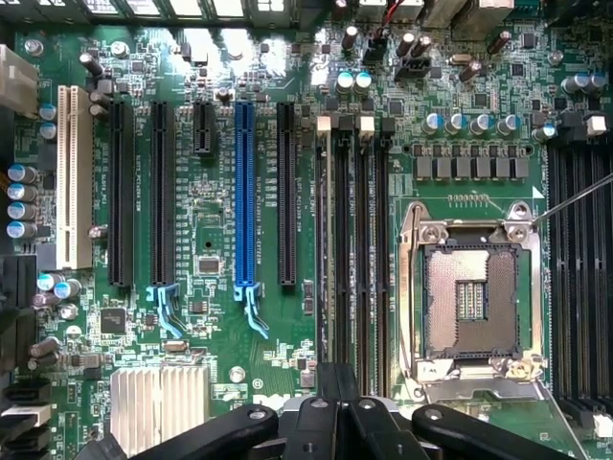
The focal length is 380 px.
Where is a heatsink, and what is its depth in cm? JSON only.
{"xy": [158, 407], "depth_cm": 18.2}
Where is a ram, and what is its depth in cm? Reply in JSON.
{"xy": [326, 241], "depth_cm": 19.3}
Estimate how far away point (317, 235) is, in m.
0.193
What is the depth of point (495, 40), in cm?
19.3
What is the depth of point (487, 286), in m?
0.196
